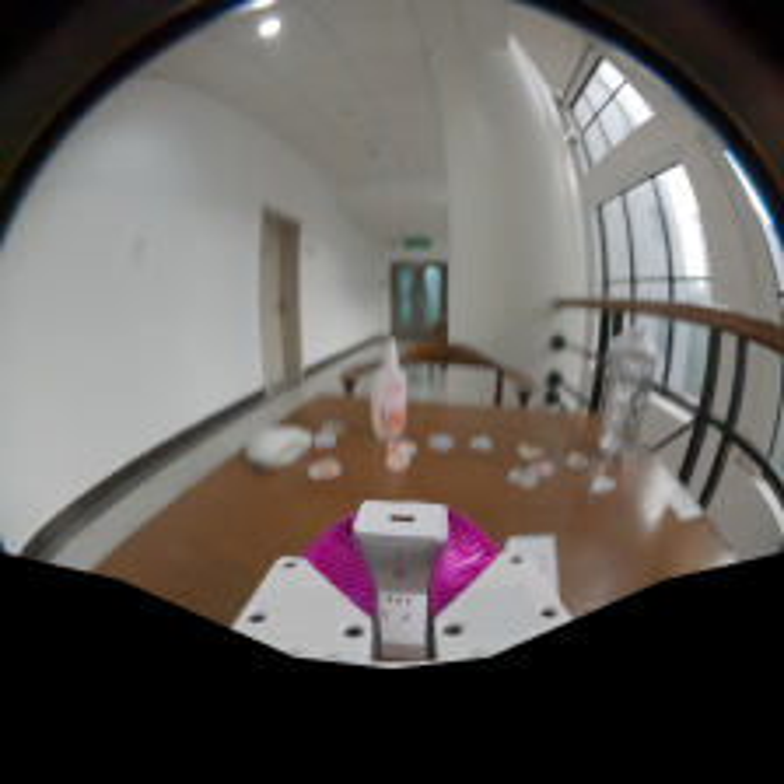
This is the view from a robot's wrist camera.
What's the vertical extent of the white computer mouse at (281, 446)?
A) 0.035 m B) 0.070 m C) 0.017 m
A
